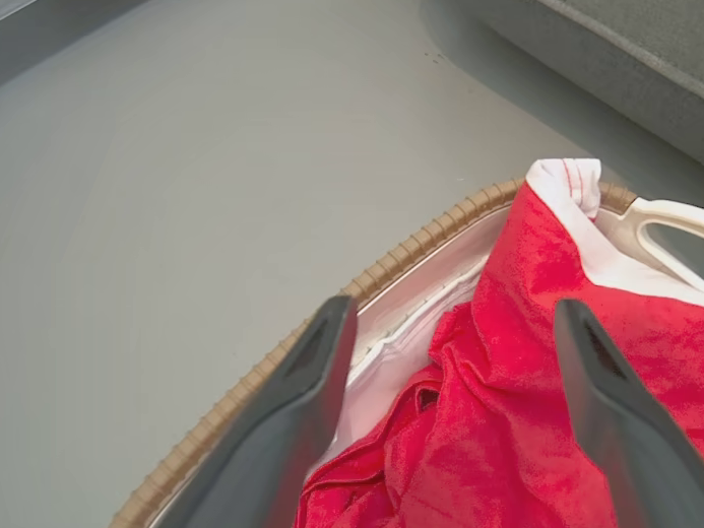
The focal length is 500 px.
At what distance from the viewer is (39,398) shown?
1.189ft

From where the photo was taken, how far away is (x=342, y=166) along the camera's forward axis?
42.3cm

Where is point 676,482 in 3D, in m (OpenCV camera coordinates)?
(0.041, 0.028, 0.056)

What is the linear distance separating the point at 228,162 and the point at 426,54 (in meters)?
0.21

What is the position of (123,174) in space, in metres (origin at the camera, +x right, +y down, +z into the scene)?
(-0.184, -0.073, 0.442)

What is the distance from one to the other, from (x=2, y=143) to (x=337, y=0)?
12.99 inches

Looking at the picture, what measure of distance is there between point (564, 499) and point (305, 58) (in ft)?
1.43

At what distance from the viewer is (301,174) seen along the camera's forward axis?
0.42 metres

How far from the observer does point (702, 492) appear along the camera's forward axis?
0.175 feet

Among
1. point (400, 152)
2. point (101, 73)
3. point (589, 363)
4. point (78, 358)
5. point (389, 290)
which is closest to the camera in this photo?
point (589, 363)

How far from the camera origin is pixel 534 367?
7.67 inches

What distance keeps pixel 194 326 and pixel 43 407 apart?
110 mm

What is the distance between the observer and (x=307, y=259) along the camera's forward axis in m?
0.39

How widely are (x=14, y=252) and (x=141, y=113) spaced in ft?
0.50

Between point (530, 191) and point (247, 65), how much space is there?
366 mm

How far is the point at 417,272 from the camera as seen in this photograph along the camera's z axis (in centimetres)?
22.4

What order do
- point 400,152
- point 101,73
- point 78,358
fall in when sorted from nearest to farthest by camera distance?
1. point 78,358
2. point 400,152
3. point 101,73

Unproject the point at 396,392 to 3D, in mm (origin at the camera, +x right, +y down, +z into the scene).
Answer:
(22, 64, 243)

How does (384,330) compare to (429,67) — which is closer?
(384,330)

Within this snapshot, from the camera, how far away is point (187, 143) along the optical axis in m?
0.45

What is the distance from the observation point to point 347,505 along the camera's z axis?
0.23 meters

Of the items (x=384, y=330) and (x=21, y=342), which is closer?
(x=384, y=330)

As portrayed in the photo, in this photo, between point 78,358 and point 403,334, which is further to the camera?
point 78,358
